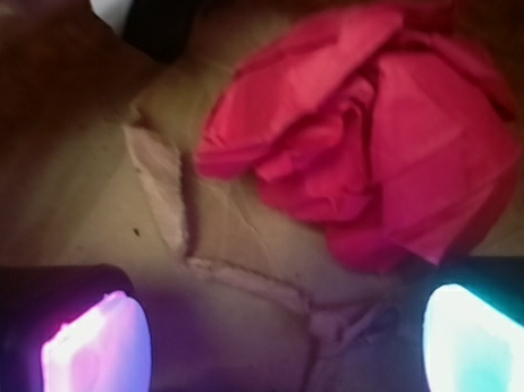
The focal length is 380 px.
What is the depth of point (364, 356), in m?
0.079
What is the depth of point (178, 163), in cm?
7.5
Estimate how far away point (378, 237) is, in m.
0.066
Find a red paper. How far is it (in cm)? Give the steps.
Location: (365, 120)
Opposite edges: (269, 46), (510, 198)
Size in pixels = √((510 − 269)² + (198 − 46)²) = 285 px
True size ≈ 4.7 cm
Depth = focal length × true size / size in pixels = 380 × 4.7 / 285 = 6.3 cm
